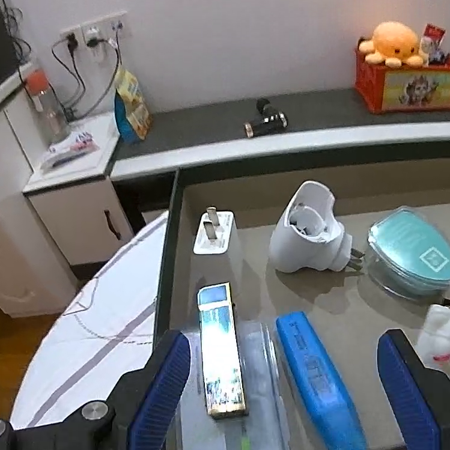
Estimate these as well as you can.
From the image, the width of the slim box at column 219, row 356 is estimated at 2.1cm.
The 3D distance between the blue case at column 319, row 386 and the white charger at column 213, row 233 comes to 11.9cm.
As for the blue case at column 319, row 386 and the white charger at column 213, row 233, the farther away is the white charger.
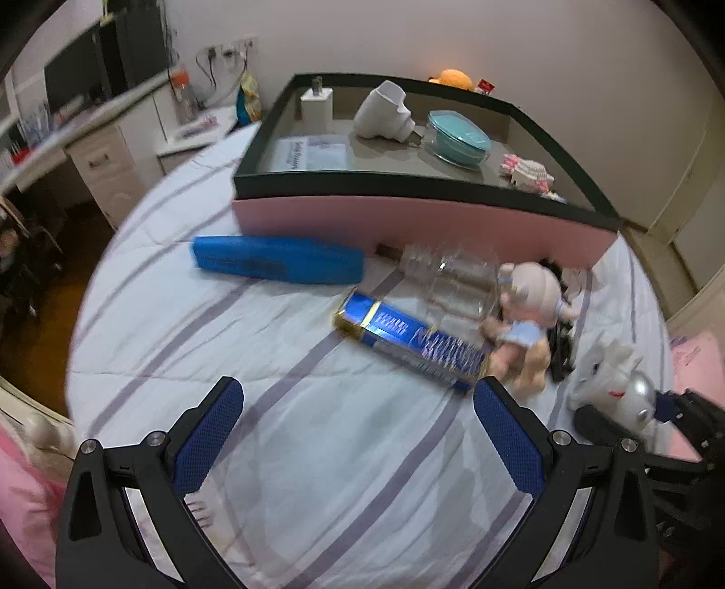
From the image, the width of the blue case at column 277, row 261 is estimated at 2.5cm.
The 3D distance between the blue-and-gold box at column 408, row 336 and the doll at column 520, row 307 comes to 6.7cm.
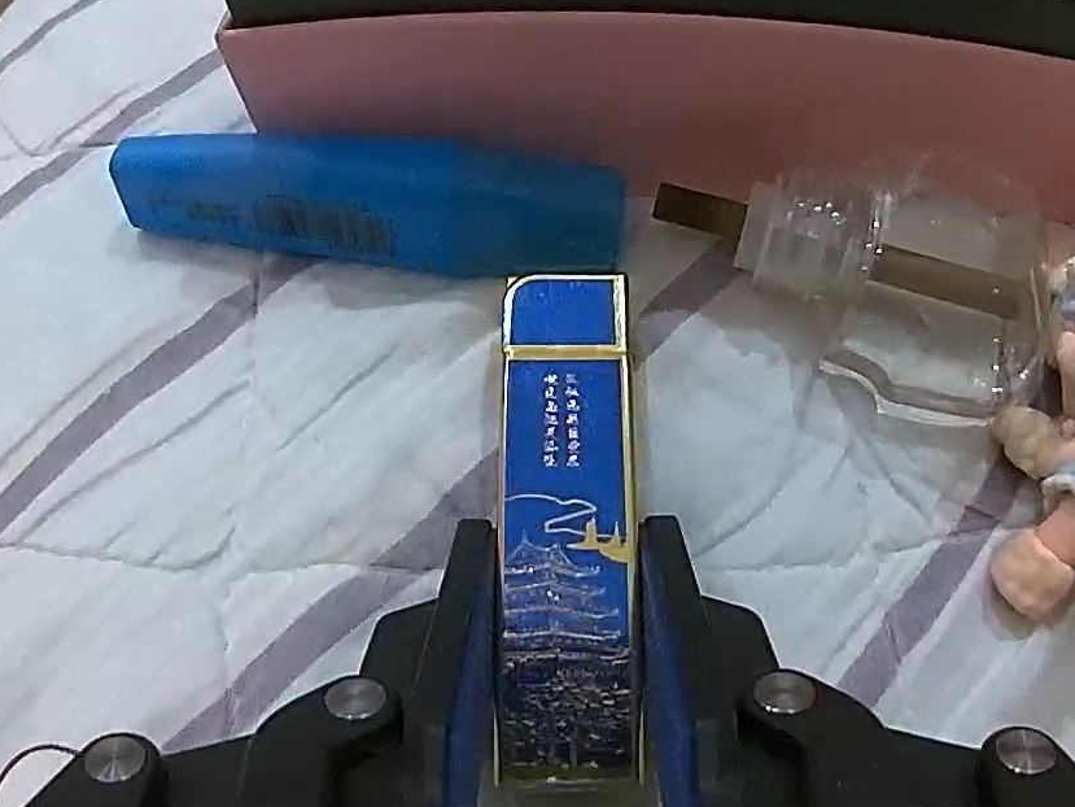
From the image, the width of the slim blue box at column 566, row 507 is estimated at 2.0cm.
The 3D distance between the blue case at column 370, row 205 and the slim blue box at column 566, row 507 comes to 6.4cm.
